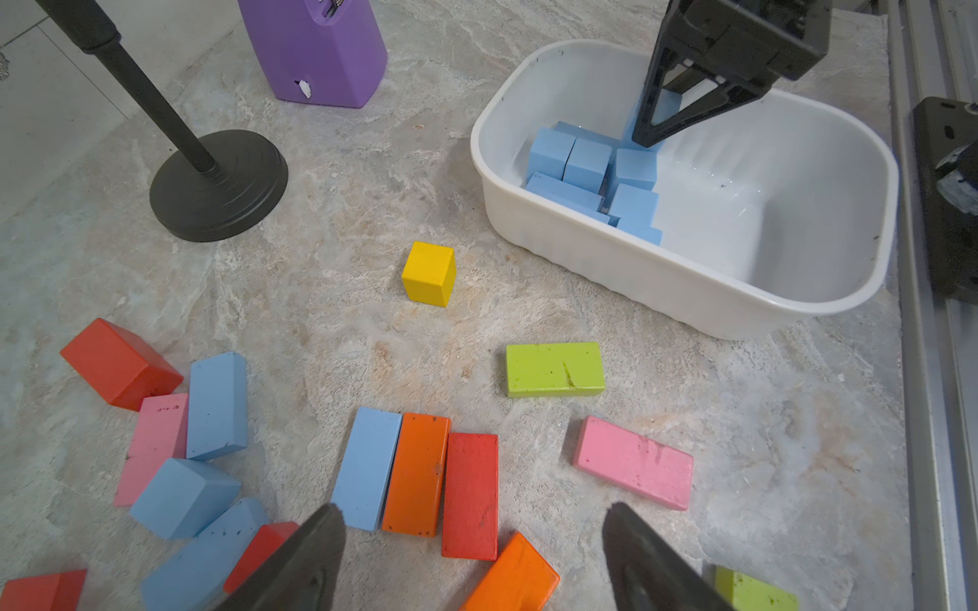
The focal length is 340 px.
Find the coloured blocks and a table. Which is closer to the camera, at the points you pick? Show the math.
Coloured blocks: pixel (471, 491), depth ~ 18.4 cm
Table: pixel (318, 295), depth ~ 25.6 cm
Compare the depths: 18.4 < 25.6
Closer: coloured blocks
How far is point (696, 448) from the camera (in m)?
0.203
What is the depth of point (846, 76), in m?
0.329
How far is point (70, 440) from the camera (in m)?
0.219
